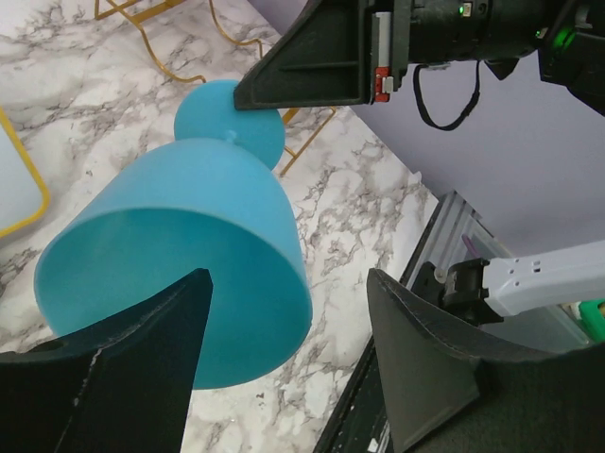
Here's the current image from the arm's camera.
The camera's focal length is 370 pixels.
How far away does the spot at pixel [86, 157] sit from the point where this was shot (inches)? approximately 17 inches
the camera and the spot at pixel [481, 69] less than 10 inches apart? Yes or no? no
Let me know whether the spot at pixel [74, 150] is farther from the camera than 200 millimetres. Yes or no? yes
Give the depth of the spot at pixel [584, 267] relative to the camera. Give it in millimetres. approximately 398 millimetres
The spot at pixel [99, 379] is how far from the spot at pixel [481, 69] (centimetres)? approximately 70 centimetres
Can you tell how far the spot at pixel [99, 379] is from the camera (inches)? approximately 3 inches
